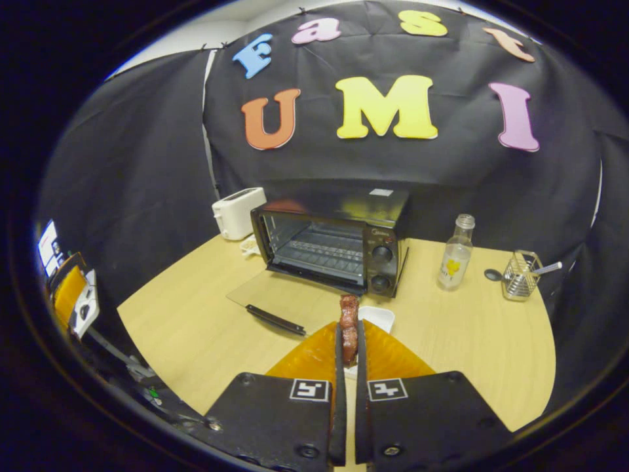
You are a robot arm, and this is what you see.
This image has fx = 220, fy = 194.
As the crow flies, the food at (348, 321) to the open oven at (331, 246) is 0.483 m.
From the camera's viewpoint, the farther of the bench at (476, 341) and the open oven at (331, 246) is the open oven.
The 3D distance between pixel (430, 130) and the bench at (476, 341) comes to 0.729 m.
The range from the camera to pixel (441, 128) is 0.541 m.
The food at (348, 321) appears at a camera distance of 0.136 m.
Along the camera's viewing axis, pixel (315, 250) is 0.604 m out.
